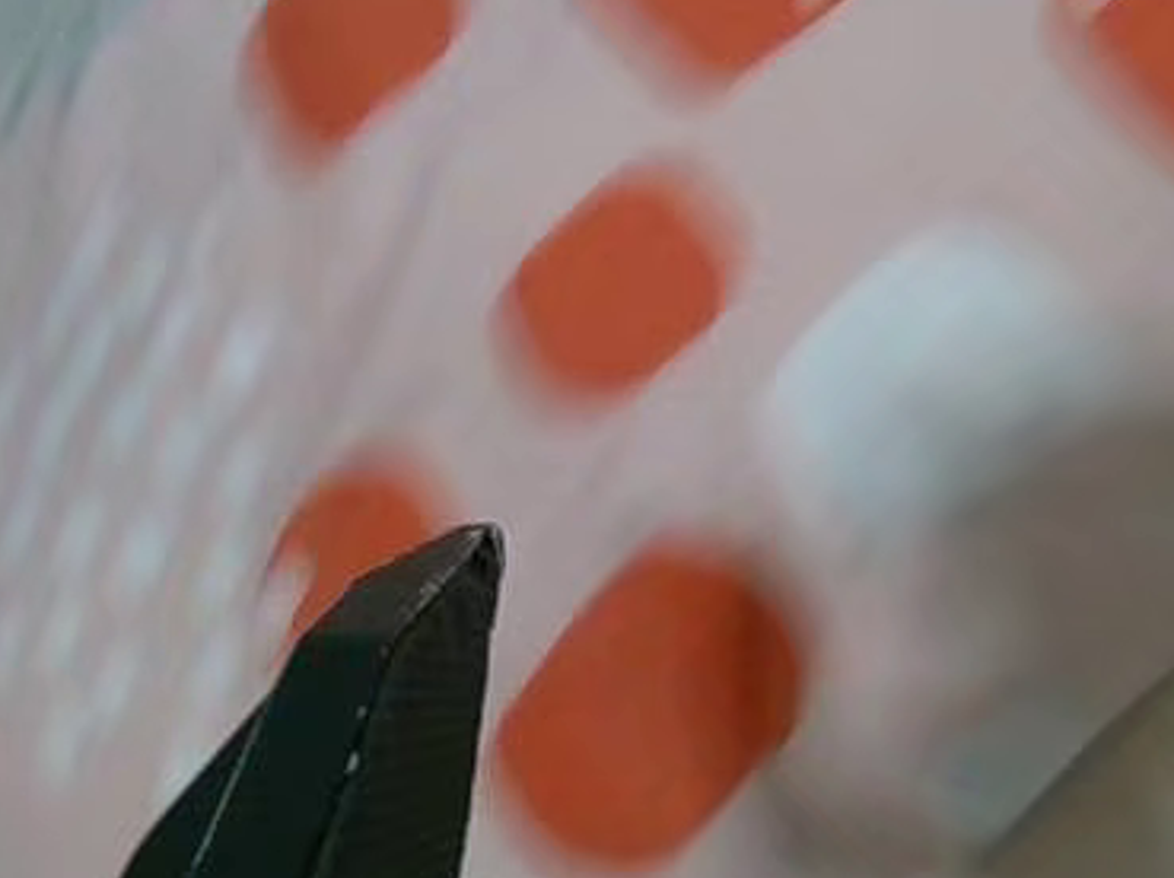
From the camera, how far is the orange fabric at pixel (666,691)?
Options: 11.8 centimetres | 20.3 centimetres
20.3 centimetres
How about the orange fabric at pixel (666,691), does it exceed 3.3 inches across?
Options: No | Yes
No
